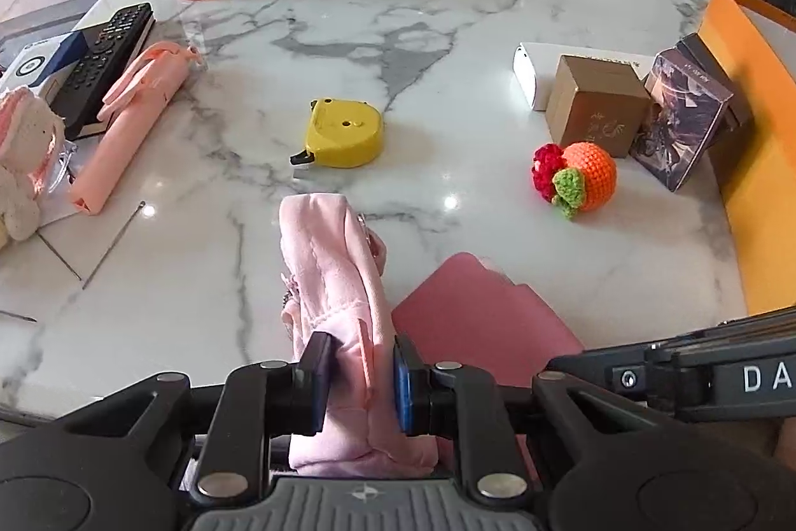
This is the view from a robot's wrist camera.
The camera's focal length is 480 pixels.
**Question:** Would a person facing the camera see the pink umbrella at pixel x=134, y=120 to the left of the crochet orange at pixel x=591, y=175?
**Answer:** no

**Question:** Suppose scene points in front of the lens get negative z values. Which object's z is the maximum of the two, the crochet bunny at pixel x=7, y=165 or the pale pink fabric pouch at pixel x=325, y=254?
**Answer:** the pale pink fabric pouch

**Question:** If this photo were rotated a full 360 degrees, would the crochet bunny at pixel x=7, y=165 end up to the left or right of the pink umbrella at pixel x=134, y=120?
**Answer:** left

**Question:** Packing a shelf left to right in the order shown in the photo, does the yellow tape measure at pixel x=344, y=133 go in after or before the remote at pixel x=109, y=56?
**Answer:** after

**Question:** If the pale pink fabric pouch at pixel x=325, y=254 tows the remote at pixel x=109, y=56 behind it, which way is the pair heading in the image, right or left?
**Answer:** right

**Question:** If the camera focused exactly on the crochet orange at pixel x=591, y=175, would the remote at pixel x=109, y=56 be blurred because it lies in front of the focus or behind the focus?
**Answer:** behind the focus

